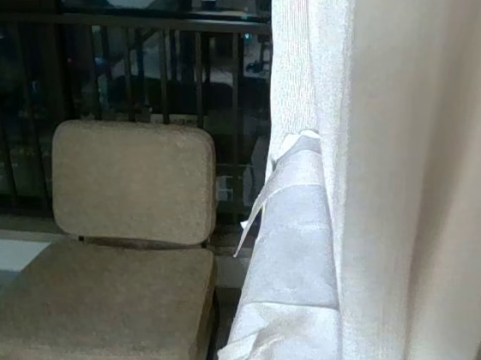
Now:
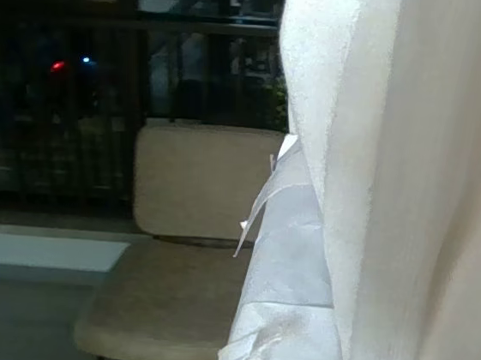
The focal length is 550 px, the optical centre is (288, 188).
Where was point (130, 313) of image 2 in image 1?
[34, 317]
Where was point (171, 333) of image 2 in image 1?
[73, 338]
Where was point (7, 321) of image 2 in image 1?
out of view
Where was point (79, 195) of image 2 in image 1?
[11, 195]
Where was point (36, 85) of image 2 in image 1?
out of view
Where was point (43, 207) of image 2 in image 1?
out of view
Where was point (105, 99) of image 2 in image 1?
[31, 97]
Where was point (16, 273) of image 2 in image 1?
out of view
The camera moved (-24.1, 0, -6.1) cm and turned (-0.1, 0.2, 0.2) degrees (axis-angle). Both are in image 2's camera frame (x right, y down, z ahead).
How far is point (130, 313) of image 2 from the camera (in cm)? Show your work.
Match in image 1: (34, 317)
Lens distortion: small
Without the rotation = (34, 317) rotated by (0.1, -0.2, -0.2) degrees = (32, 317)
Shift in x = 32 - 130 = -98 px
Pixels from centre = 32 - 288 = -256 px
Depth = (focal length · move right - pixels from centre · move ahead) / shift = (550 · (-24.1) - (-256) · (-6.1)) / (-98) = (-13255 - 1561.6) / (-98) = -14816.6 / (-98) = 151.2 cm
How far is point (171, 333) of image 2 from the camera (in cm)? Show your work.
Match in image 1: (73, 338)
Lens distortion: small
Without the rotation = (73, 338) rotated by (0.1, -0.2, -0.2) degrees = (71, 338)
Shift in x = 71 - 171 = -100 px
Pixels from centre = 71 - 288 = -217 px
Depth = (focal length · move right - pixels from centre · move ahead) / shift = (550 · (-24.1) - (-217) · (-6.1)) / (-100) = (-13255 - 1323.7) / (-100) = -14578.7 / (-100) = 145.8 cm
